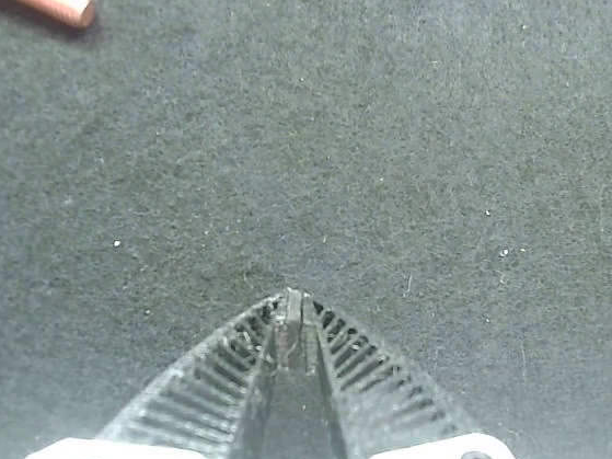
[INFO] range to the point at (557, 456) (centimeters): 16.1
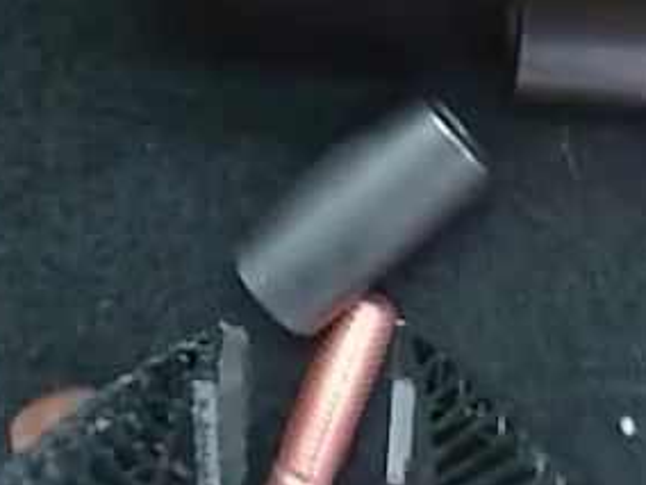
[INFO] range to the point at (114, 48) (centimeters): 15.7
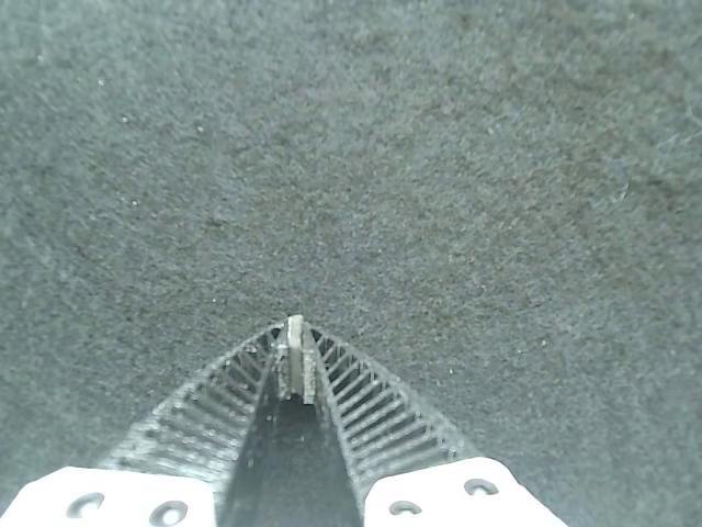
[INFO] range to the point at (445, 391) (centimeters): 14.7
